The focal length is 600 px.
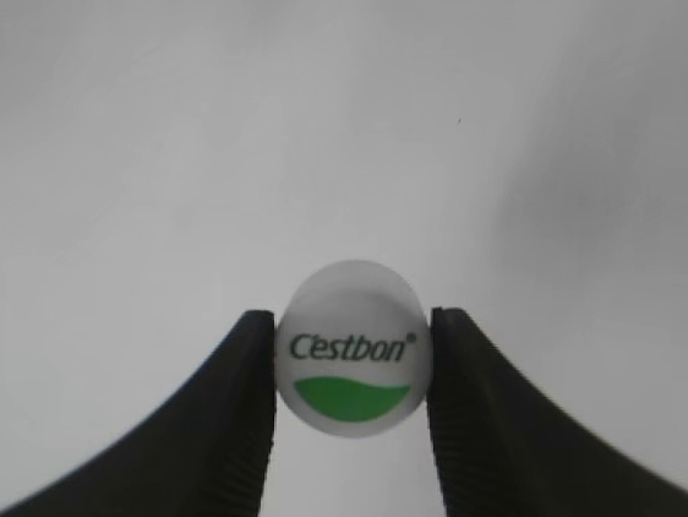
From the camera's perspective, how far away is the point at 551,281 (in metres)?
0.207

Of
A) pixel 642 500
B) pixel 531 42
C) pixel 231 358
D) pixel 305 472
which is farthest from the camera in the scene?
pixel 305 472

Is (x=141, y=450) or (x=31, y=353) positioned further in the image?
(x=31, y=353)

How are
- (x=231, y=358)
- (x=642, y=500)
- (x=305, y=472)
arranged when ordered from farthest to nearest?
(x=305, y=472) → (x=231, y=358) → (x=642, y=500)

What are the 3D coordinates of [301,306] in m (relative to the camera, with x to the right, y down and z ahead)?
(-0.008, 0.009, 0.113)

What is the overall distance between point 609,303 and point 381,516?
112 millimetres

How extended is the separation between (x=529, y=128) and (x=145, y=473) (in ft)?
0.542

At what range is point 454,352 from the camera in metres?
0.099

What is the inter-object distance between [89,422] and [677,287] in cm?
20.9

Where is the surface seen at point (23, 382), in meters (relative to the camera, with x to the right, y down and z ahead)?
(-0.109, 0.042, 0.212)

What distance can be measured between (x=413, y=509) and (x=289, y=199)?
0.399 feet

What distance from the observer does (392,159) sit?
197 millimetres

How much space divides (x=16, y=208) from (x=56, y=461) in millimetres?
89

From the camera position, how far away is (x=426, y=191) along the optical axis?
0.199 metres

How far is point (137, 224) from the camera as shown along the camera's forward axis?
20.1cm

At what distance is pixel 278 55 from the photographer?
0.190 meters

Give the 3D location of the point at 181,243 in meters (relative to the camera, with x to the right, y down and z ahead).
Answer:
(-0.054, -0.005, 0.202)

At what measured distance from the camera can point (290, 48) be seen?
189mm

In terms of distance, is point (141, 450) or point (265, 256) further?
point (265, 256)

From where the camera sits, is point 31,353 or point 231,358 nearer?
point 231,358

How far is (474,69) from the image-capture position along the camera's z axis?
0.191 metres

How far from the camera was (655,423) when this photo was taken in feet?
0.715

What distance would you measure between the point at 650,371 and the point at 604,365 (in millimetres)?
17
